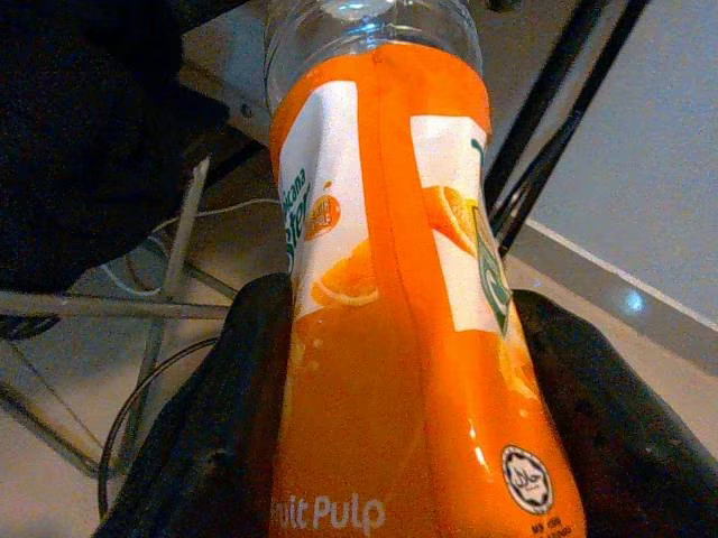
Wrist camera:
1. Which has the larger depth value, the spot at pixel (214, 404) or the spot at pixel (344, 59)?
the spot at pixel (344, 59)
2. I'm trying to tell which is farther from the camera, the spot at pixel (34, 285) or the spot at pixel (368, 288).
the spot at pixel (34, 285)
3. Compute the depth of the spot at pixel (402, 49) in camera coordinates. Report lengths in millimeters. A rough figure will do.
94 mm
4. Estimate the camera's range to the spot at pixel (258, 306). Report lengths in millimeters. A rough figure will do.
81 mm
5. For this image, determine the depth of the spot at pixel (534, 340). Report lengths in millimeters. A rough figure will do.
75 mm
